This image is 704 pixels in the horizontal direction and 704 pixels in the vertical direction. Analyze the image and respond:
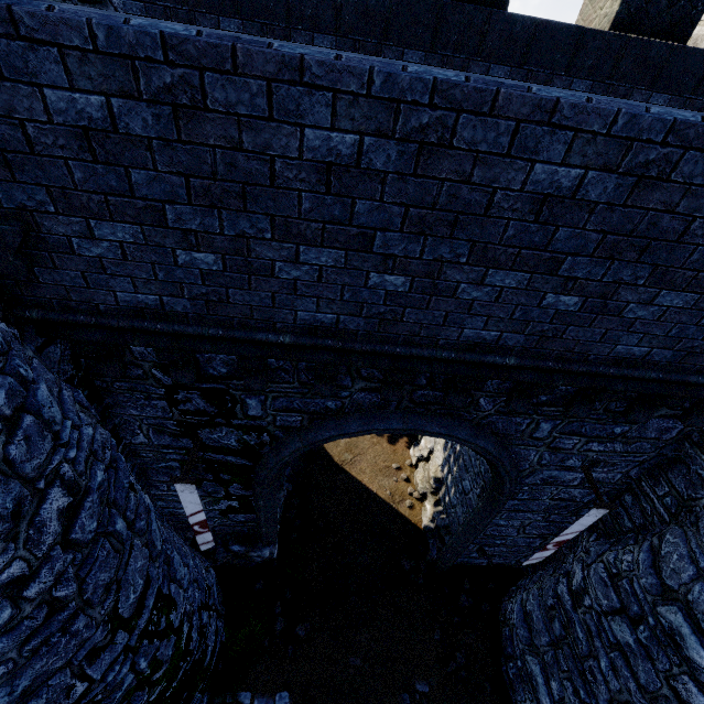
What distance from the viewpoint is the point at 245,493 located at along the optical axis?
7.52 m

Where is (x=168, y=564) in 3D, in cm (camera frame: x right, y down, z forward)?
(-311, 359, 595)

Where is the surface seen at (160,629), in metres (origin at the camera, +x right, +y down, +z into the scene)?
(-2.77, 4.01, 5.09)

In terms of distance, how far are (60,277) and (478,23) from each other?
6.28 meters

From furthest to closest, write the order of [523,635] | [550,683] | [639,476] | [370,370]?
[523,635] → [550,683] → [639,476] → [370,370]

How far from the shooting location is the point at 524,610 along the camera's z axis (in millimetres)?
8967

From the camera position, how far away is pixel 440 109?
2.64m

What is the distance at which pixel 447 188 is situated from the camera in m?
3.01

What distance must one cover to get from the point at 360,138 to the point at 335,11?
375 cm

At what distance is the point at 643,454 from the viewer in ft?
21.5

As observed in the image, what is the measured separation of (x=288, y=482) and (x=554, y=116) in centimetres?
1127

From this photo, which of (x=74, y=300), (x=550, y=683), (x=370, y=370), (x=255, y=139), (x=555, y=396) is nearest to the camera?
(x=255, y=139)

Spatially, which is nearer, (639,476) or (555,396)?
(555,396)

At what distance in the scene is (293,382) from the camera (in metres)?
5.28

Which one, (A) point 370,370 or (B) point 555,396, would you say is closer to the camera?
(A) point 370,370

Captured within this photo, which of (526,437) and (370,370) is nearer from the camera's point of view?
(370,370)

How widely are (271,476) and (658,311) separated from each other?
6239 mm

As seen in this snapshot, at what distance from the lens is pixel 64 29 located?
2342 mm

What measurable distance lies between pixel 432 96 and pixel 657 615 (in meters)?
8.22

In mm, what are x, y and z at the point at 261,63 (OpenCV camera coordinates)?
(-629, -2008, 2457)

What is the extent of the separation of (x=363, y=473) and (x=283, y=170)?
11.4m

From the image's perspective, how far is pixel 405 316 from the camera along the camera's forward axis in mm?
3887

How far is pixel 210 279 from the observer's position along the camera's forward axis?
11.7ft
